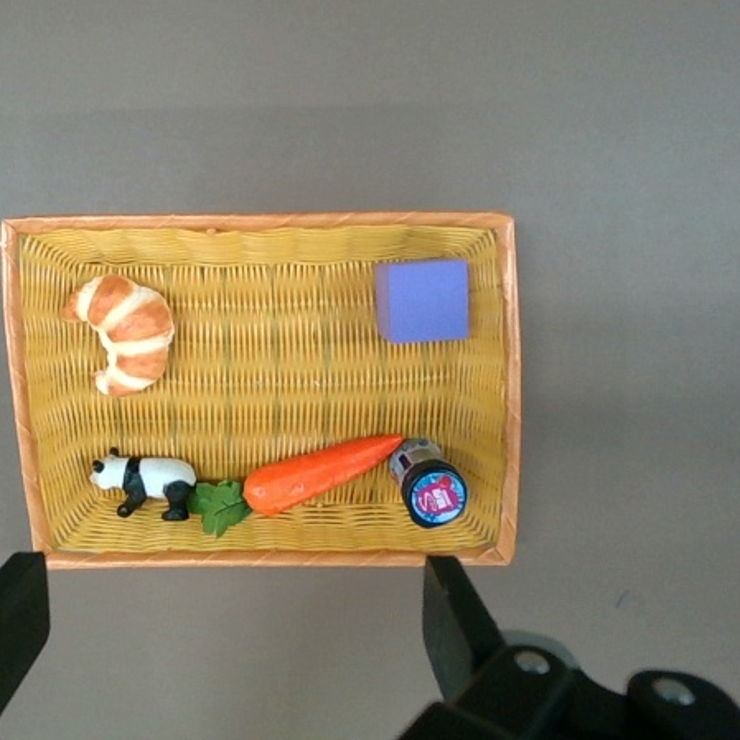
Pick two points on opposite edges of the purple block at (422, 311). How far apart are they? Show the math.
Actual size ≈ 6.1 cm
Opposite edges: (421, 262), (423, 342)
Size in pixels = √((423 - 421)² + (342 - 262)²) = 80 px
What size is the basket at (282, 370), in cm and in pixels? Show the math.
Actual size ≈ 39.5 cm
Opposite edges: (13, 392), (518, 387)
Size in pixels = √((518 - 13)² + (392 - 387)²) = 505 px
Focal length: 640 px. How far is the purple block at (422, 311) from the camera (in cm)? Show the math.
Distance from the camera = focal length × actual size / size in pixels = 640 × 6.1 / 80 = 48.8 cm
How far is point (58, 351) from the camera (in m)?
0.54
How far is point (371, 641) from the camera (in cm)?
59.8
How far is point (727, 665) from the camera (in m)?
0.60
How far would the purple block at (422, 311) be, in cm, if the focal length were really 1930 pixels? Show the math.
Distance from the camera = focal length × actual size / size in pixels = 1930 × 6.1 / 80 = 147.2 cm
